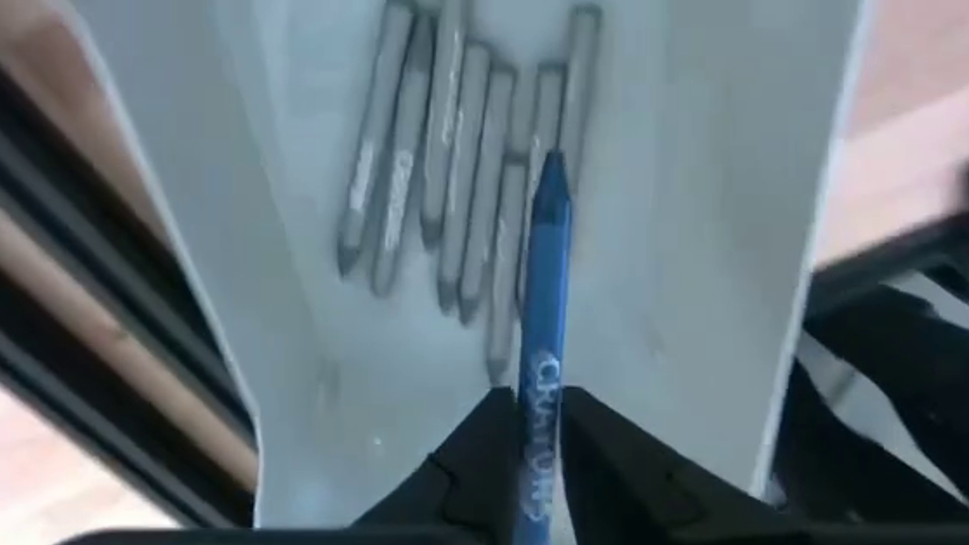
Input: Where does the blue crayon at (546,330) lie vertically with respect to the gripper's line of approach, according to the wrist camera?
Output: 0.021 m up
